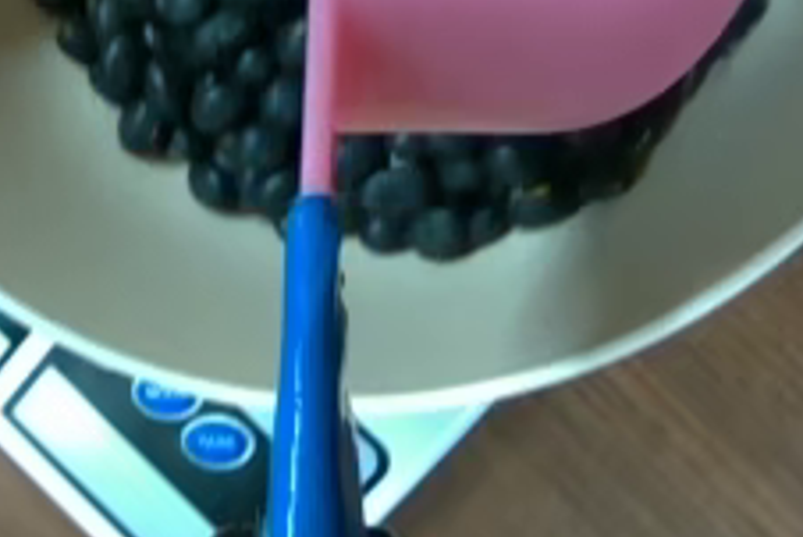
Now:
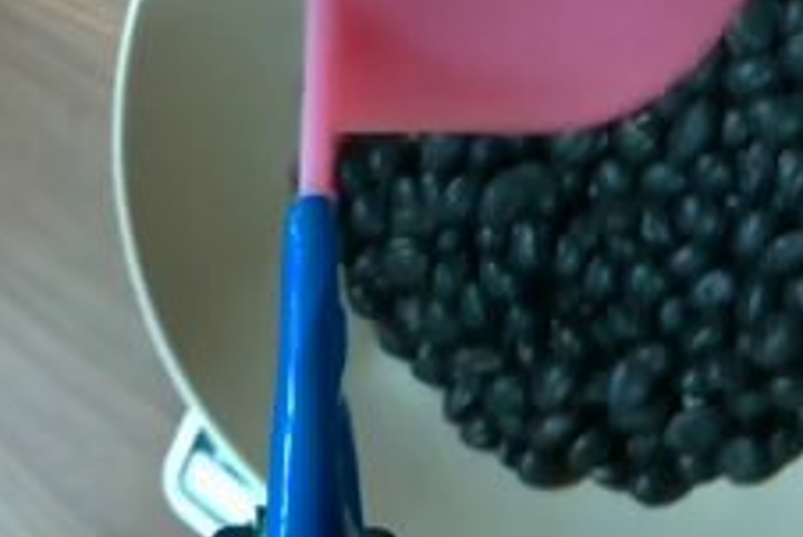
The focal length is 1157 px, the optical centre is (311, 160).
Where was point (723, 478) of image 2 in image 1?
[411, 251]
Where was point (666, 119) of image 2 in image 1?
out of view
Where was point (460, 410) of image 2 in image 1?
[141, 122]
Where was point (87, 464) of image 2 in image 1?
out of view
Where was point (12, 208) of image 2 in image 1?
out of view
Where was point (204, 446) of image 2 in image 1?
out of view
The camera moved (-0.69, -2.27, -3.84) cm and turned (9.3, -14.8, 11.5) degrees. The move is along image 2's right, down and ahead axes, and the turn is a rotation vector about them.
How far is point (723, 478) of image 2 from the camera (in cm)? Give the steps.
Match in image 1: (411, 251)
Lens distortion: small
With the camera's turn undone = (411, 251) rotated by (-9.3, 14.8, -11.5) degrees = (770, 400)
Shift in y = 400 - 478 = -78 px
Pixels from centre = 400 - 160 = 240 px
Depth = (focal length × move down - pixels from centre × move ahead) / shift = (1157 × (-2.27) - 240 × (-3.84)) / (-78) = (-2626.39 - (-921.6)) / (-78) = -1704.79 / (-78) = 21.9 cm
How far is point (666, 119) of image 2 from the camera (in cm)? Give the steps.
Match in image 1: out of view, so can't triangulate
Depth by eye ≈ 22.1 cm
